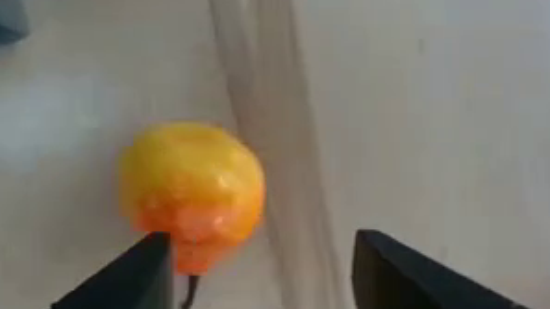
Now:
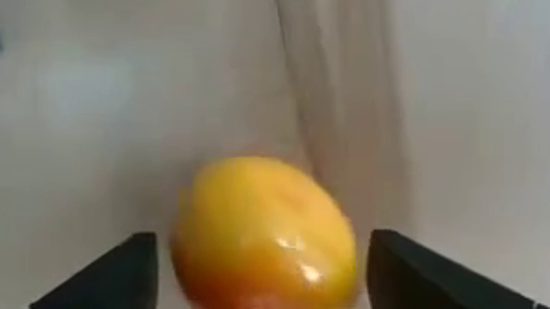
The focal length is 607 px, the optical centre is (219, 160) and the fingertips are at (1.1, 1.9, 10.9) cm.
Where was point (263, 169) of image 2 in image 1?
[202, 123]
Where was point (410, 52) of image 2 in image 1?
[311, 46]
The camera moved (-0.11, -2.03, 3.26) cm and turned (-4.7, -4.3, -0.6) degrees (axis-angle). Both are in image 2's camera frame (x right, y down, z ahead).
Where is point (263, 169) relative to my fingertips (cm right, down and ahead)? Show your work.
In image 1: (202, 123)
Lens distortion: small
Corrected for the turn = (202, 123) rotated by (4.7, 4.3, 0.6) degrees = (248, 73)
Parallax in y = 73 - 169 = -96 px
Pixels from centre = 73 - 160 = -87 px
Depth = (focal length · move down - pixels from centre · move ahead) / parallax = (607 · (-2.03) - (-87) · 3.26) / (-96) = (-1232.21 - (-283.62)) / (-96) = -948.59 / (-96) = 9.9 cm
Right of the camera = (x - centre x) · depth / focal length = (263 - 219) · 9.9 / 607 = 0.7 cm
Down from the camera = (y - centre y) · depth / focal length = (169 - 160) · 9.9 / 607 = 0.1 cm
From the fingertips = (right, down, depth) - fingertips = (0.7, 0.1, 9.9) - (1.1, 1.9, 10.9) = (-0.4, -1.8, -1.0) cm
If I closed now, would that point be between the fingertips? no
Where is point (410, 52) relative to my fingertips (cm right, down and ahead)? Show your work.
In image 1: (311, 46)
Lens distortion: small
Corrected for the turn = (311, 46) rotated by (4.7, 4.3, 0.6) degrees = (362, -7)
Parallax in y = -7 - 52 = -59 px
Pixels from centre = -7 - 160 = -167 px
Depth = (focal length · move down - pixels from centre · move ahead) / parallax = (607 · (-2.03) - (-167) · 3.26) / (-59) = (-1232.21 - (-544.42)) / (-59) = -687.79 / (-59) = 11.7 cm
Right of the camera = (x - centre x) · depth / focal length = (410 - 219) · 11.7 / 607 = 3.7 cm
Down from the camera = (y - centre y) · depth / focal length = (52 - 160) · 11.7 / 607 = -2.1 cm
From the fingertips = (right, down, depth) - fingertips = (3.7, -2.1, 11.7) - (1.1, 1.9, 10.9) = (2.6, -4.0, 0.8) cm
If I closed now, would that point be between the fingertips? no
